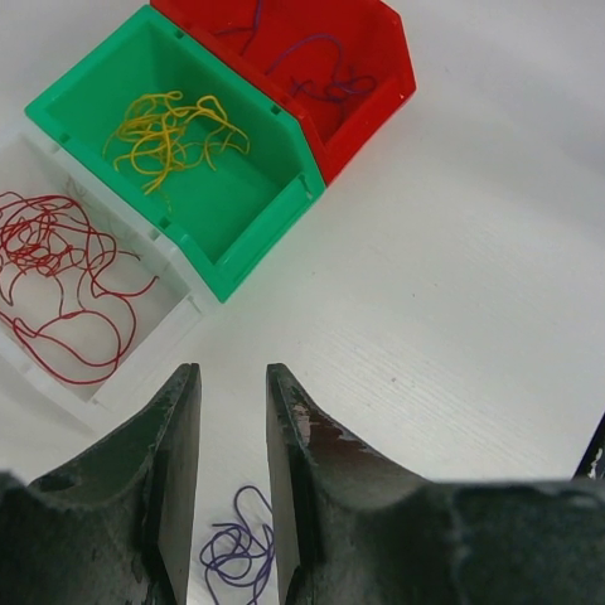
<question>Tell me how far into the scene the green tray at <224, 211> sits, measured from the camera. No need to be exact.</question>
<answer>Seen from the camera, the green tray at <224, 211> lies at a depth of 430 mm.</answer>
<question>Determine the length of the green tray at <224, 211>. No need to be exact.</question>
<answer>The real-world length of the green tray at <224, 211> comes to approximately 182 mm.</answer>
